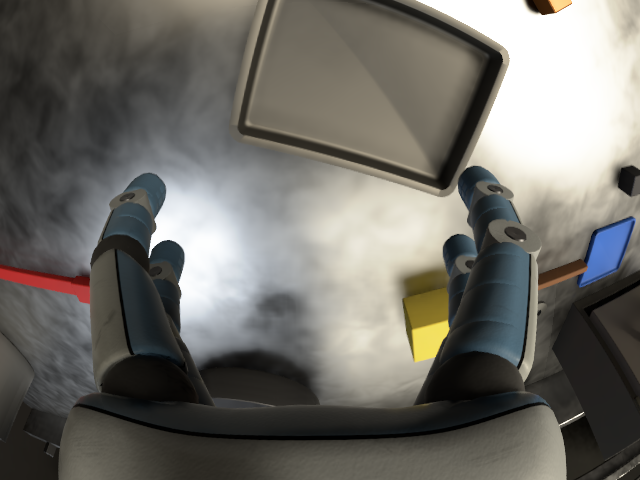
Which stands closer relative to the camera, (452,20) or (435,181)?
(452,20)

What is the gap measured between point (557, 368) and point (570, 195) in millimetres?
508

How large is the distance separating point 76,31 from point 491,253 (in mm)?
335

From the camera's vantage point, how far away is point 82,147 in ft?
0.74

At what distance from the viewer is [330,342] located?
0.39 meters

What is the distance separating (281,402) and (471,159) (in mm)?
385

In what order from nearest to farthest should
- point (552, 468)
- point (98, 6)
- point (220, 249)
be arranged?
point (552, 468)
point (98, 6)
point (220, 249)

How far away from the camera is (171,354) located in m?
0.05

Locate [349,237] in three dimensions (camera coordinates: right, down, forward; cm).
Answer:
(2.9, -0.2, 29.2)

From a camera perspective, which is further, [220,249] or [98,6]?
[220,249]

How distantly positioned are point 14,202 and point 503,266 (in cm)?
48.3

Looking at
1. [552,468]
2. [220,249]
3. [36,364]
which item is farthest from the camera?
[36,364]

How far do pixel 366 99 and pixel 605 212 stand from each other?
0.36 metres

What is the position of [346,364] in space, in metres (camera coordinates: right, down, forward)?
(0.039, 0.183, 0.419)

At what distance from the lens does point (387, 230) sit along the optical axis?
11.35 inches

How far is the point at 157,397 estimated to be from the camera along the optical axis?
0.04 m

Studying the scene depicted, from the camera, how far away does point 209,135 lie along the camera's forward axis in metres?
0.23

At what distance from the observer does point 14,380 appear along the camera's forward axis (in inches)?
16.70

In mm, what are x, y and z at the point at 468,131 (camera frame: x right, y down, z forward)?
(121, -88, 215)

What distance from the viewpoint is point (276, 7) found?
0.568 ft

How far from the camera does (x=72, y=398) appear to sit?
0.59 meters

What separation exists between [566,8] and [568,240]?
27.8 cm

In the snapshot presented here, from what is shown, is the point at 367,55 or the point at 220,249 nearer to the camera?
the point at 367,55
